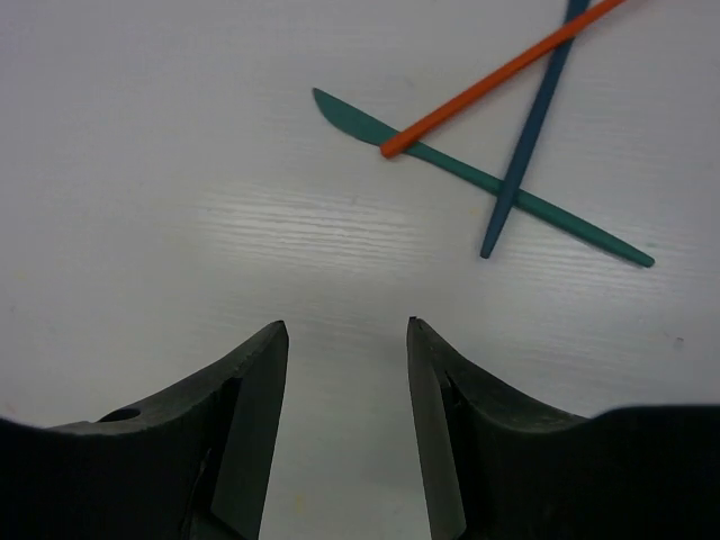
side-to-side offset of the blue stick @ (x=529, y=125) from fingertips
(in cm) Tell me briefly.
Maybe 8.8 cm right.
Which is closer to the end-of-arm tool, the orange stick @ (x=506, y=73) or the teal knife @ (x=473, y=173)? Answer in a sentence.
It's the teal knife.
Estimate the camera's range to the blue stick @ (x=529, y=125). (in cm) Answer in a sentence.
I'd estimate 21.8 cm.
